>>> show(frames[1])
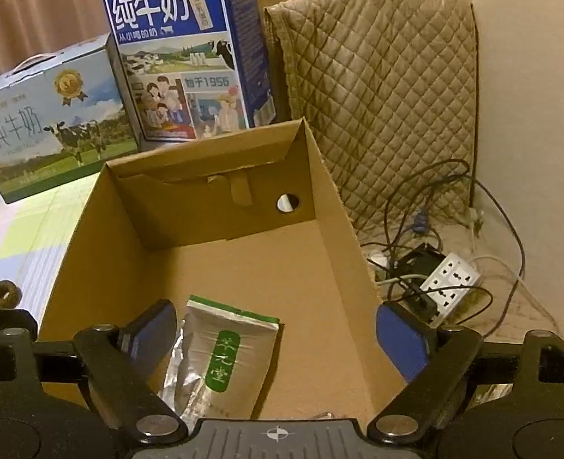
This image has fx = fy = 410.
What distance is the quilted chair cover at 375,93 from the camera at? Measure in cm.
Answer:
It's roughly 70.5 cm from the lens.
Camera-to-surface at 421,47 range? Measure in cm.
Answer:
Roughly 67.2 cm.
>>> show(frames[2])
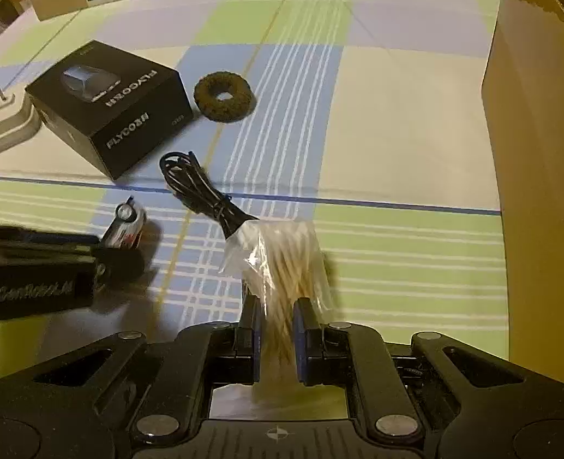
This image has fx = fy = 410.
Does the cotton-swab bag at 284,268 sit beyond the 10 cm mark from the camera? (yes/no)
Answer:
yes
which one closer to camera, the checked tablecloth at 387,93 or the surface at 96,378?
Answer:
The closer one is the surface at 96,378.
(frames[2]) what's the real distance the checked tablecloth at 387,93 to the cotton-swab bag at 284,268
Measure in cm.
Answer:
~20.3 cm
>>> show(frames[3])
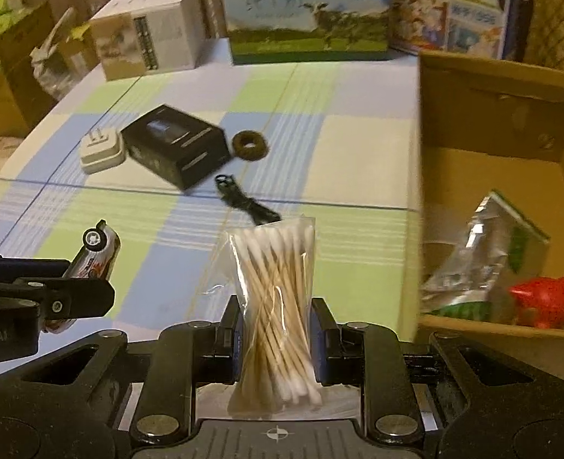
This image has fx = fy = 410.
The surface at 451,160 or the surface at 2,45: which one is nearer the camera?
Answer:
The surface at 451,160.
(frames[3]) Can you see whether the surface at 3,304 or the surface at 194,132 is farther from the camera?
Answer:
It would be the surface at 194,132.
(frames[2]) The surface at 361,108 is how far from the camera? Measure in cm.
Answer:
The camera is 28.5 cm from the surface at 361,108.
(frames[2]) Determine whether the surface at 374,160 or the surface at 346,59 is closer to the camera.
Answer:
That would be the surface at 374,160.
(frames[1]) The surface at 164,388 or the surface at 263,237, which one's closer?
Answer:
The surface at 164,388, it seems.
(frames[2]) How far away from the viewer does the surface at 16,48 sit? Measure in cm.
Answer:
41.9 cm from the camera.
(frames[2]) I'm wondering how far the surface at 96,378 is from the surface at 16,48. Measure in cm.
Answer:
Roughly 54.3 cm in a straight line.
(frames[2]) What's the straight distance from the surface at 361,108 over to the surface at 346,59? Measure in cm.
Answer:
Somewhere around 6.8 cm.
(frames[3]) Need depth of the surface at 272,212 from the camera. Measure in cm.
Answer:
I'd say 41.4 cm.
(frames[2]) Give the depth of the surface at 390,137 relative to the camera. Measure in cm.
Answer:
The surface at 390,137 sits about 26.6 cm away.
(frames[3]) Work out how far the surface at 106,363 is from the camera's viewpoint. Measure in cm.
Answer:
The surface at 106,363 sits about 7.5 cm away.
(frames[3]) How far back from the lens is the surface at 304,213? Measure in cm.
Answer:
That's 42.9 cm.
